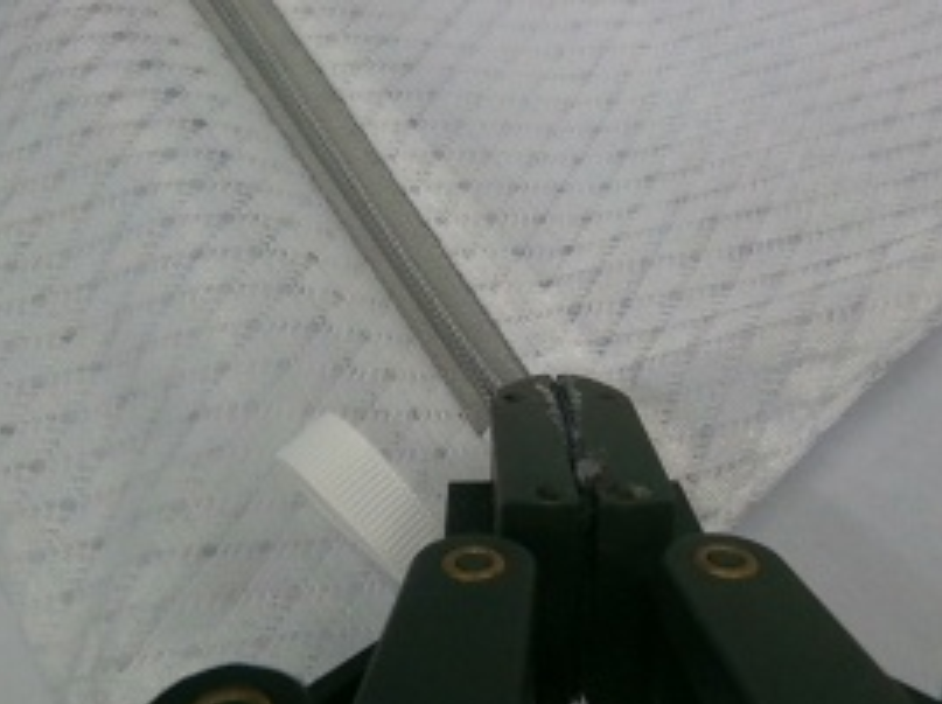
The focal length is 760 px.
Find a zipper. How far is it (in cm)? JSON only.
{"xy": [463, 341], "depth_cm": 10.3}
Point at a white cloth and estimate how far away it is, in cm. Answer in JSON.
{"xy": [726, 187], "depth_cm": 12.4}
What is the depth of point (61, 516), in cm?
10.3
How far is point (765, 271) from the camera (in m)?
0.11
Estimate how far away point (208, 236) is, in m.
0.12
